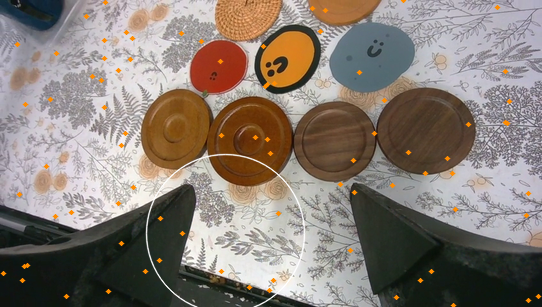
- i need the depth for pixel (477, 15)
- 28.5 cm
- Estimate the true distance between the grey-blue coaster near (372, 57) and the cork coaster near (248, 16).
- 17.5 cm
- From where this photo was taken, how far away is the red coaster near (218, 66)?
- 37.2 cm
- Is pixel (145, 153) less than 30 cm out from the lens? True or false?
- false
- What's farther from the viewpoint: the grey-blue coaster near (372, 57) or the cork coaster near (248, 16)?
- the cork coaster
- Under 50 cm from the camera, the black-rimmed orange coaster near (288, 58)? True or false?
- true
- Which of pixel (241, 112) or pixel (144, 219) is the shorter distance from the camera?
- pixel (144, 219)
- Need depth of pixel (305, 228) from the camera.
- 30.5 cm
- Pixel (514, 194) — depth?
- 25.1 cm
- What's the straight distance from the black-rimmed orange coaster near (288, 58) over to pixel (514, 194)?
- 27.1 cm
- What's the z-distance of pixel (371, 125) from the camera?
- 29.5 cm
